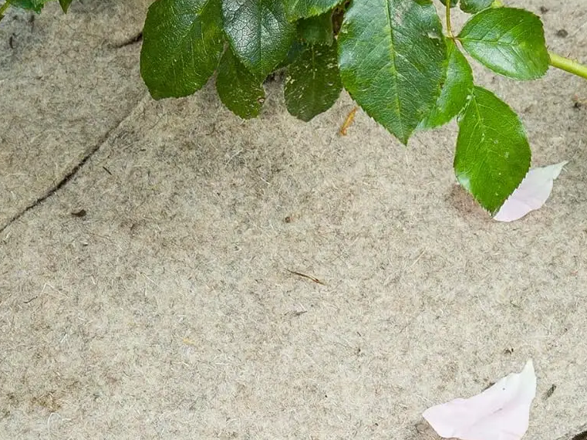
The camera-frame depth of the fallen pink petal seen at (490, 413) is 636 millimeters.
